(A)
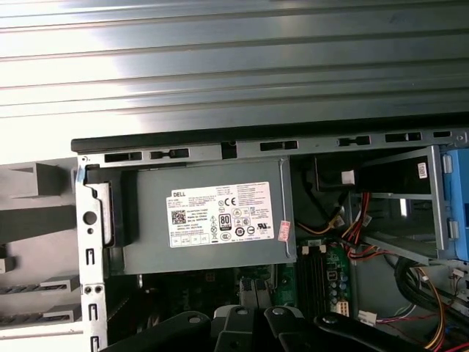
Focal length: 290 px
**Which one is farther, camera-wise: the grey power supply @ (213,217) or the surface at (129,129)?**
surface at (129,129)

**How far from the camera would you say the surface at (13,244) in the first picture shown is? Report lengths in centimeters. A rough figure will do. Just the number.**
37

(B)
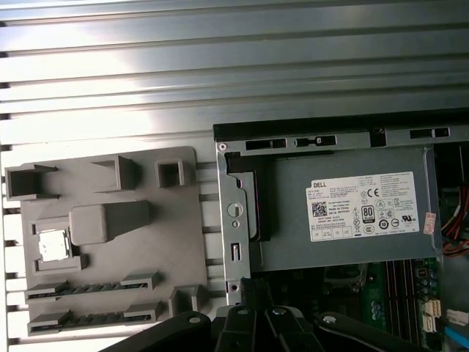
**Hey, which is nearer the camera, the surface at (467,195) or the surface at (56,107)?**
surface at (467,195)

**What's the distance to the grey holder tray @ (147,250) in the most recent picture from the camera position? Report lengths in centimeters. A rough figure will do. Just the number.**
35

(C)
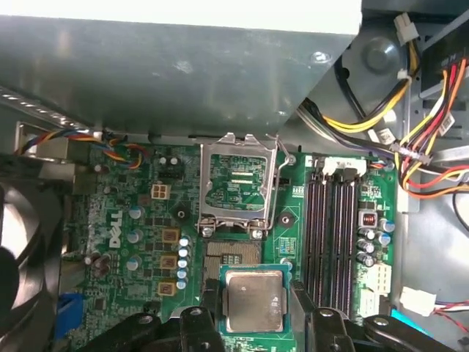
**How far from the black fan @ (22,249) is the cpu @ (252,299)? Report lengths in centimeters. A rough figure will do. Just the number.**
12

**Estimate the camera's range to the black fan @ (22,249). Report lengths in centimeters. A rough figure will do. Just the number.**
14

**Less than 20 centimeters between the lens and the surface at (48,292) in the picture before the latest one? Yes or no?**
No

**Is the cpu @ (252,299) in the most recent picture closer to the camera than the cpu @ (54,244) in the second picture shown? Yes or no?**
Yes

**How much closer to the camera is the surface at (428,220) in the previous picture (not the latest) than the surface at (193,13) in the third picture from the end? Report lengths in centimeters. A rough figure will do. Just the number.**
18

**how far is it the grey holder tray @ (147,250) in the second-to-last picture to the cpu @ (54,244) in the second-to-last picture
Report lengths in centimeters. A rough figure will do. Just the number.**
11

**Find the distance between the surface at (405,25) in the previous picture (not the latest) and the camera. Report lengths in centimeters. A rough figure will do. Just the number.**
37

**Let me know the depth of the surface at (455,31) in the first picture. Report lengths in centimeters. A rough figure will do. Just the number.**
38

